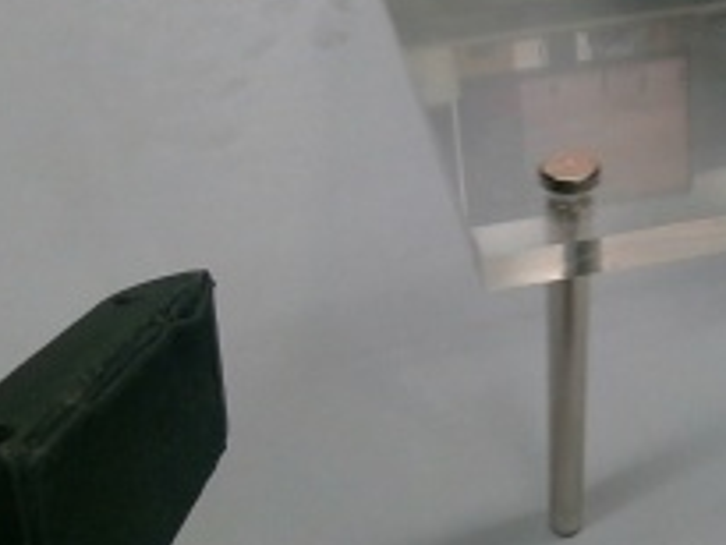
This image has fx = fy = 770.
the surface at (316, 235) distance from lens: 8 inches
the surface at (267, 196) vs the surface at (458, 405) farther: the surface at (267, 196)
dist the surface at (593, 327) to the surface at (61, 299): 5 inches
